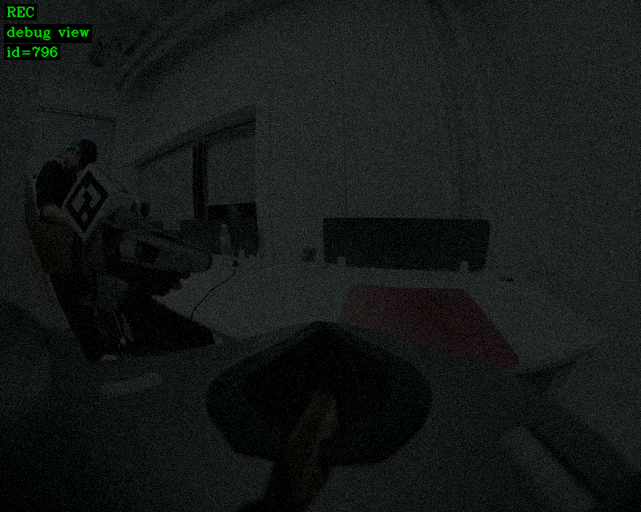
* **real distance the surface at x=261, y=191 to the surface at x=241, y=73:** 96.9 cm.
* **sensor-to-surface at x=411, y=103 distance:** 70.2 cm.
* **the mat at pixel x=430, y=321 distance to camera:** 45.6 cm.
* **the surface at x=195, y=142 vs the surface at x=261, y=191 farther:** The surface at x=195, y=142.
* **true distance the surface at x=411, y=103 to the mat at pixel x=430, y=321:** 102.7 cm.
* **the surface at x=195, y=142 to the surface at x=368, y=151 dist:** 160.9 cm.
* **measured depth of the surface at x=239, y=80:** 92.0 cm.
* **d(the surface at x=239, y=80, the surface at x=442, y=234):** 166.5 cm.
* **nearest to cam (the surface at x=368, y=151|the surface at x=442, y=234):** The surface at x=442, y=234.
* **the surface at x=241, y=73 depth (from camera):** 89.9 cm.
